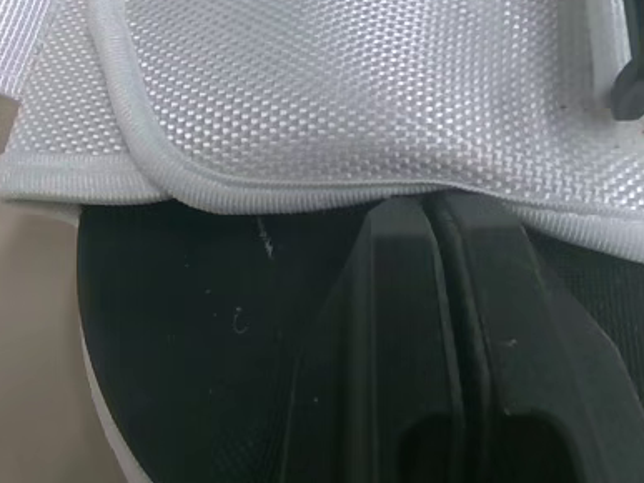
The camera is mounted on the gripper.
(1) Based on this photo, what's the distance between the point at (438, 337) and the point at (70, 77) in inches?
Solution: 3.3 inches
(2) Depth of the point at (70, 77) from the viewer in inches?
Solution: 4.5 inches
(3) Determine whether the point at (285, 275) or the point at (438, 337) is closer to the camera.
Solution: The point at (438, 337)
(4) Estimate the camera's range to the point at (543, 29). Answer in inches.
Solution: 3.9 inches
(5) Please report the distance between the lens and the point at (393, 74). Answer in inches.
Solution: 3.7 inches
(6) I need to know if the point at (117, 415) is closer than 2 inches to the camera.
Solution: No
